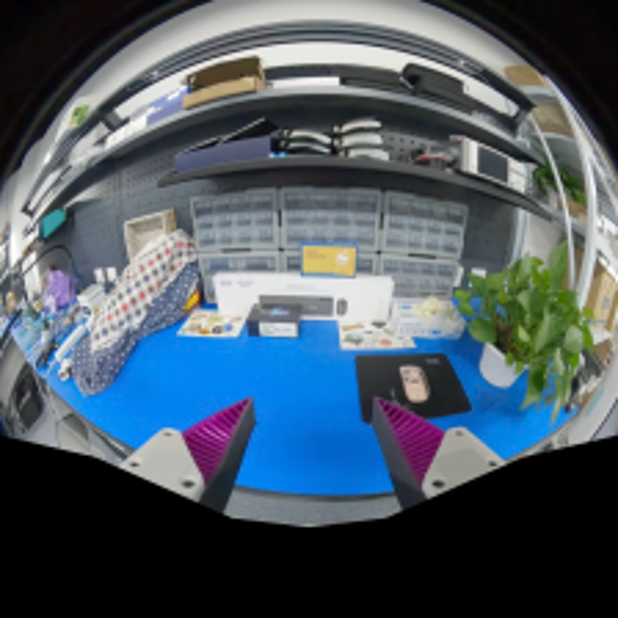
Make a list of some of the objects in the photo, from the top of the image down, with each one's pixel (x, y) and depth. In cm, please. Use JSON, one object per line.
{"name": "clear plastic drawer cabinet", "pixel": [307, 213], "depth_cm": 65.1}
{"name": "clear plastic drawer cabinet", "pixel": [246, 219], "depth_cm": 67.3}
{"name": "clear plastic drawer cabinet", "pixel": [412, 224], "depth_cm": 63.5}
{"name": "yellow box", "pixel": [315, 260], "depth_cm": 64.8}
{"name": "clear plastic box", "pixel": [246, 260], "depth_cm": 73.3}
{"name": "clear plastic box", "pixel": [291, 260], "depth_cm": 72.1}
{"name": "patterned fabric cloth", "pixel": [161, 263], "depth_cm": 67.2}
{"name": "clear plastic drawer cabinet", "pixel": [415, 277], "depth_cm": 71.8}
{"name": "small black box", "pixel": [280, 318], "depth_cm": 65.5}
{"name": "black mouse pad", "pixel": [376, 376], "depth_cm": 52.5}

